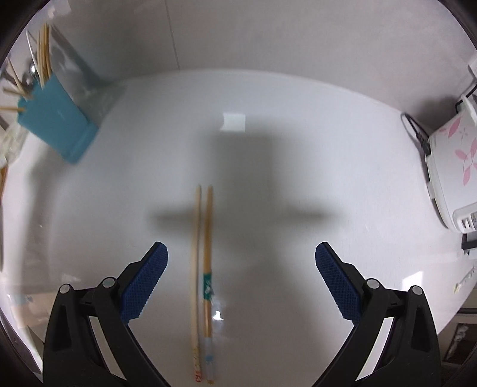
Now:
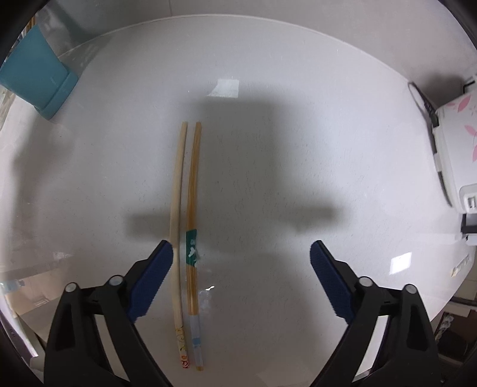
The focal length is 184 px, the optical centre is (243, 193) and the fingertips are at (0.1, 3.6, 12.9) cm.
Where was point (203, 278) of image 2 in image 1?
[216, 309]
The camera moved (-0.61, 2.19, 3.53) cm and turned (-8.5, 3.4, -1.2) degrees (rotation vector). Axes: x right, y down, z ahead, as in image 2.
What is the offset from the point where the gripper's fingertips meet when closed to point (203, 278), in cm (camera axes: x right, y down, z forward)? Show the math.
Same point in image 1: (216, 309)
Lens distortion: too large to triangulate
Estimated depth ≈ 13.3 cm
Right of the camera ≈ -3.2 cm
Down from the camera ≈ 6.8 cm
From the fingertips = (right, down, depth) − fingertips = (-3.2, 6.8, 13.3) − (0.1, 3.6, 12.9) = (-3.3, 3.2, 0.4) cm
Is that point where the fingertips would close? no
